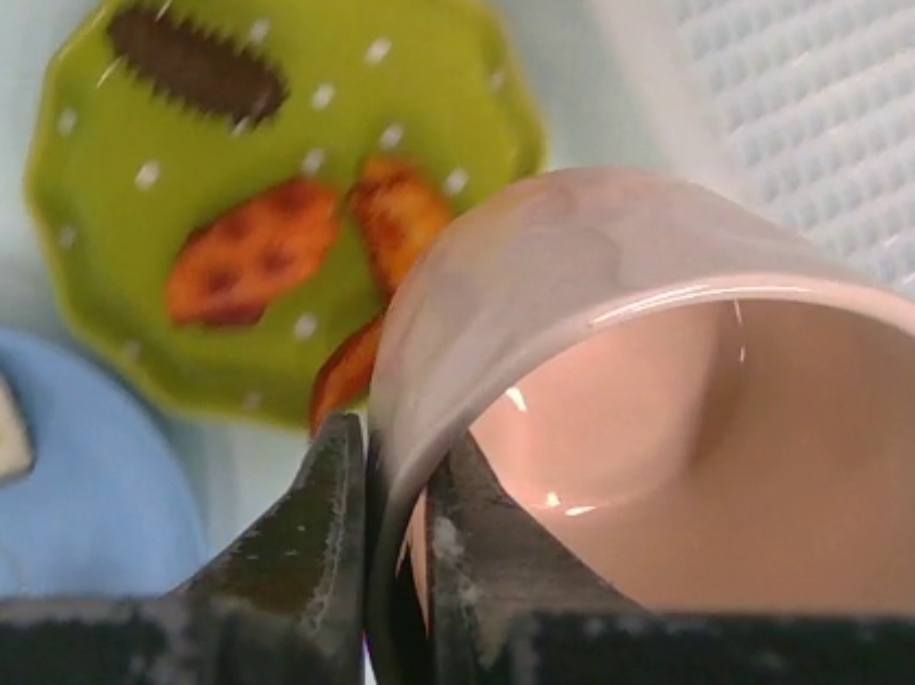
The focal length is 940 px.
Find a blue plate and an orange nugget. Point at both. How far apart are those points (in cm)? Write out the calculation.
Blue plate: at (88, 529), depth ≈ 35.7 cm
Orange nugget: at (253, 255), depth ≈ 34.0 cm
Gap in the image plane ≈ 12.3 cm
Depth gap = 35.7 − 34.0 = 1.7 cm
Total distance = √(gap in the image plane² + depth gap²) = √(12.3² + 1.7²) = 12.4 cm
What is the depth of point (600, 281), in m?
0.115
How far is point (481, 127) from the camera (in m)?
0.357
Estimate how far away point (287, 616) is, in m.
0.072
